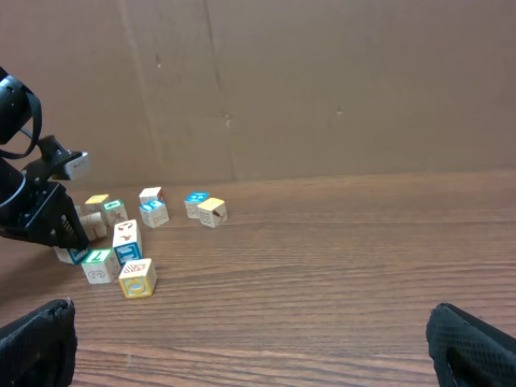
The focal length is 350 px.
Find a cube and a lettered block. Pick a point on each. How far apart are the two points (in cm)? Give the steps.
Cube: pixel (213, 208), depth ≈ 50.1 cm
Lettered block: pixel (153, 210), depth ≈ 52.3 cm
Offset across the image ≈ 9.3 cm
Depth offset = 52.3 - 50.1 = 2.2 cm
Distance = √(offset across the image² + depth offset²) = √(9.3² + 2.2²) = 9.6 cm
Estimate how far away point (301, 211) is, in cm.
52.1
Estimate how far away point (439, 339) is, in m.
0.09
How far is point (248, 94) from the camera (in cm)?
58.2
